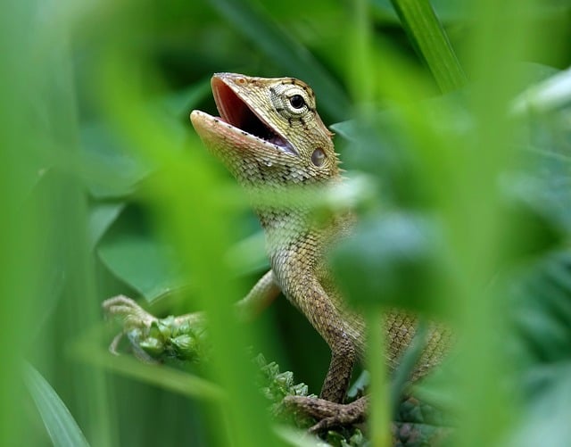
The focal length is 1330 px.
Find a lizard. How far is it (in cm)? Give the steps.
Location: (296, 239)
Opposite edges: (235, 73), (363, 418)
Apparent size = sqrt((363 - 235)^2 + (418 - 73)^2) = 368 px
Actual size: about 6.5 cm
Distance = focal length * actual size / apparent size = 1330 * 6.5 / 368 = 23.5 cm
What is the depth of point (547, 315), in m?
0.146
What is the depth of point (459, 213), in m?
0.116
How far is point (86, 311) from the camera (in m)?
0.140
